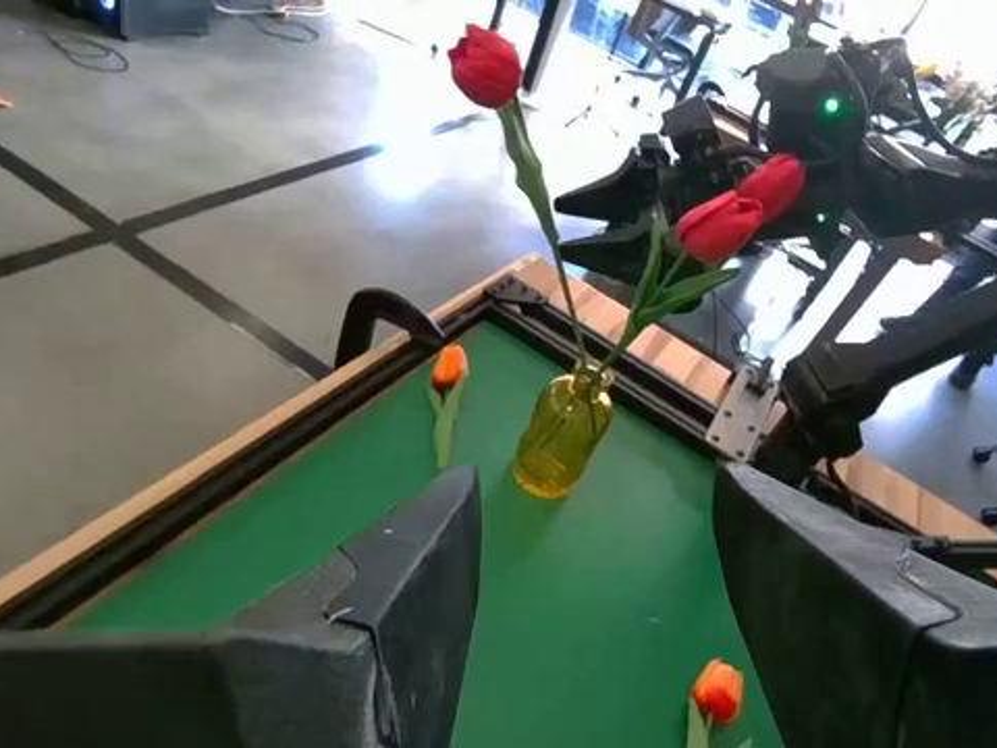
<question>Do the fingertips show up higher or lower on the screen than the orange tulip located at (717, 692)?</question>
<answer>higher</answer>
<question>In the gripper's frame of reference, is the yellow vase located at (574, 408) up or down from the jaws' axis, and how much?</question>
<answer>14.4 cm down</answer>
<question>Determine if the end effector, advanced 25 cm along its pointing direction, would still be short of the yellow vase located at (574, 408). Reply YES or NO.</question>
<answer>YES</answer>
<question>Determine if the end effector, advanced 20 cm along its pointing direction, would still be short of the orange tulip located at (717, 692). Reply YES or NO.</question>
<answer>YES</answer>
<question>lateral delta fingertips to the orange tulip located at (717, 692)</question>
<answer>11.8 cm to the right</answer>
